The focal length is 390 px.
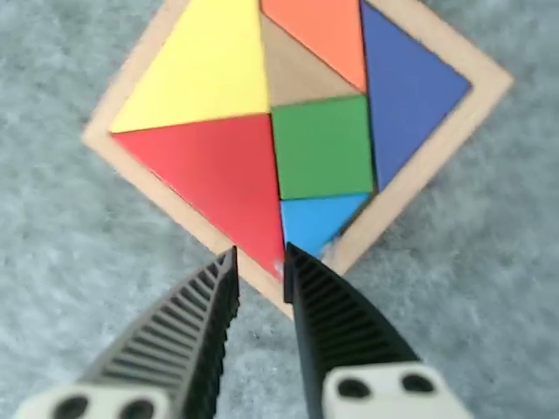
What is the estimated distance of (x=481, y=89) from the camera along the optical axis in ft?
0.45

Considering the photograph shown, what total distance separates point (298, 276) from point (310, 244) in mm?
39

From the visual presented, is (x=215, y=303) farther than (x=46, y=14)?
No

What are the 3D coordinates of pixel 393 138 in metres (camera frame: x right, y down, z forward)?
(0.043, -0.027, 0.146)

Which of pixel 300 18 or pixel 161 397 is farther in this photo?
pixel 300 18

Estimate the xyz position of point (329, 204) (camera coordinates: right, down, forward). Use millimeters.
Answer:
(20, -3, 152)

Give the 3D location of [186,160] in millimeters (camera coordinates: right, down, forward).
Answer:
(-37, -21, 159)

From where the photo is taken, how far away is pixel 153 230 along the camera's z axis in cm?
17.5

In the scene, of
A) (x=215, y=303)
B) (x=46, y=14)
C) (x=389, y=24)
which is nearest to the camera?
(x=215, y=303)

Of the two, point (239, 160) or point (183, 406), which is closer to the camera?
point (183, 406)

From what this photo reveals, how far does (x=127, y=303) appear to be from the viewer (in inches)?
7.16

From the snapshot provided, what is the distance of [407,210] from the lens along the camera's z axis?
0.15 metres

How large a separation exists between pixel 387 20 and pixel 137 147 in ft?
0.35

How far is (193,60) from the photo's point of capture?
15.4cm

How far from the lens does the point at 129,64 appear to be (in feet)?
0.53

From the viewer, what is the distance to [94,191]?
0.18m

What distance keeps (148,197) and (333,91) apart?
0.295ft

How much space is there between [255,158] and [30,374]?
160 mm

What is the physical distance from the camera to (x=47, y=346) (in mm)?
193

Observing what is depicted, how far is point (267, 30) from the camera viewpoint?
5.81 inches

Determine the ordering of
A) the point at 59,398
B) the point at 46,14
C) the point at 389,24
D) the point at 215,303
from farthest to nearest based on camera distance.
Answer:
the point at 46,14
the point at 389,24
the point at 215,303
the point at 59,398

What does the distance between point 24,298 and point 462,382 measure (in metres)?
0.20

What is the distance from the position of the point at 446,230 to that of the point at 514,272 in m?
0.03
